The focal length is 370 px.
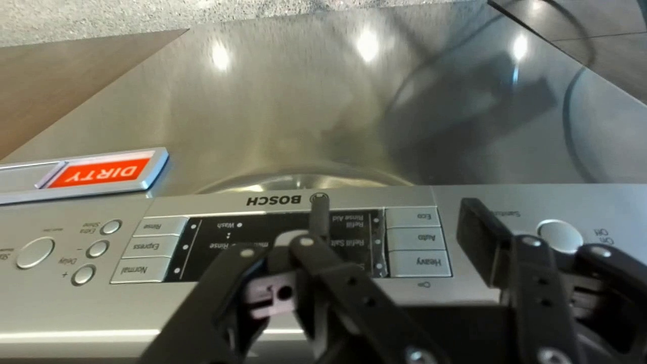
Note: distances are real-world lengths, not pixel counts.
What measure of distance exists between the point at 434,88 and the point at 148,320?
349mm

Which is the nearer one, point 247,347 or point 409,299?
point 247,347

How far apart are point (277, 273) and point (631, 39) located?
58.2 cm

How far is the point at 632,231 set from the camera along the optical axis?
7.61 inches

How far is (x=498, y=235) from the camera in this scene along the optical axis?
0.131 metres

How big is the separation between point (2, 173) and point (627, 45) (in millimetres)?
680

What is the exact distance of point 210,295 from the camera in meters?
0.096

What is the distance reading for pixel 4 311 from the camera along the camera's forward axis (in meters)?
0.196

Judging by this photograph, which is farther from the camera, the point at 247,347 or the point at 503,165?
the point at 503,165

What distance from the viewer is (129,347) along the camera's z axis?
0.184 metres

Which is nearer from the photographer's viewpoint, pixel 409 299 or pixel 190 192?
pixel 409 299

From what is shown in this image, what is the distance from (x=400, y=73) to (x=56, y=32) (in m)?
0.912

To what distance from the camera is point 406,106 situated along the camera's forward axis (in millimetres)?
374

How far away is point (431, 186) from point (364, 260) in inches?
2.69

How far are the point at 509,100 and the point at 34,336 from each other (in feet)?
1.321

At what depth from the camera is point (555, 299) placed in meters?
0.088

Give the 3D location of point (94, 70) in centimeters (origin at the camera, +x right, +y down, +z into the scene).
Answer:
(-37.0, -18.1, 59.4)

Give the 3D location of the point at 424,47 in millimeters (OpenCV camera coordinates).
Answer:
(142, -196, 533)

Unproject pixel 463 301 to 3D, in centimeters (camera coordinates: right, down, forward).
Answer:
(6.4, 5.5, 17.2)

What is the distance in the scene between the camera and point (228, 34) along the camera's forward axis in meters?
0.724

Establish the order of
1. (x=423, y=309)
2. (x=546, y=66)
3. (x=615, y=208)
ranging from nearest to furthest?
(x=423, y=309) → (x=615, y=208) → (x=546, y=66)

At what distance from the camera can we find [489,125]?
1.077 ft

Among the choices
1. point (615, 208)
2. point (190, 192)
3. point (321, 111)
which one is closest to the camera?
point (615, 208)
